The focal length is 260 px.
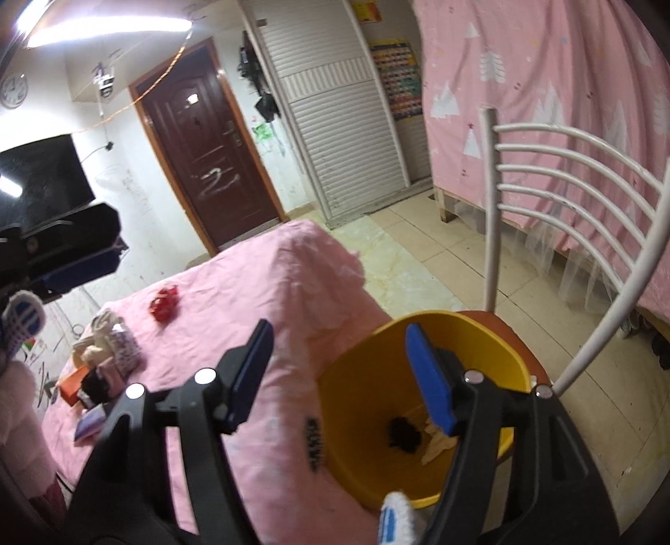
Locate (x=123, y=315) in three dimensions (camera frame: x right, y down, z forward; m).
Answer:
(-0.393, 0.093, 0.342)

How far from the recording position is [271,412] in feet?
0.475

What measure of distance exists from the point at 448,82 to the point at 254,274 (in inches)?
53.51

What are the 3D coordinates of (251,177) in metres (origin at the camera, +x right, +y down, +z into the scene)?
(-0.825, -0.823, 2.250)

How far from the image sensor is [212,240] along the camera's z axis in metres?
2.413

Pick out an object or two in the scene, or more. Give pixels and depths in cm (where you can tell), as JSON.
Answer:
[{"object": "black scrap", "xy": [404, 434], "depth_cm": 35.5}, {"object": "yellow bin", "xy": [373, 387], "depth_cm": 34.9}, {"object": "chair", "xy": [586, 188]}, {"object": "desk cover", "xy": [234, 309], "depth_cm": 24.2}, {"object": "wrapper", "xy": [163, 307], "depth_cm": 27.5}, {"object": "cream scrap", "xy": [435, 447], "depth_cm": 31.6}]

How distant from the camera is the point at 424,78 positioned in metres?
1.139

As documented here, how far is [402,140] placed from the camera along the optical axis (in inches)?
73.50

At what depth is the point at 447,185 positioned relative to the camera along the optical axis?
1.362 meters

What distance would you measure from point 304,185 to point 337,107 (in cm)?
81.6

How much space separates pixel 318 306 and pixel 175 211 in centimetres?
247.4

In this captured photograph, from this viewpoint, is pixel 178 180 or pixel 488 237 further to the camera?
pixel 178 180

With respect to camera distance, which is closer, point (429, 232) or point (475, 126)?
point (475, 126)

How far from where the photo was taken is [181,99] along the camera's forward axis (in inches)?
66.12

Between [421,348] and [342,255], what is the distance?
1.054 feet

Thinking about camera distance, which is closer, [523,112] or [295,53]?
[523,112]

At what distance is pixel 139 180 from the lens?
1.834m

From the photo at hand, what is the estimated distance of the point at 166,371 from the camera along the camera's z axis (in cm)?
19.7
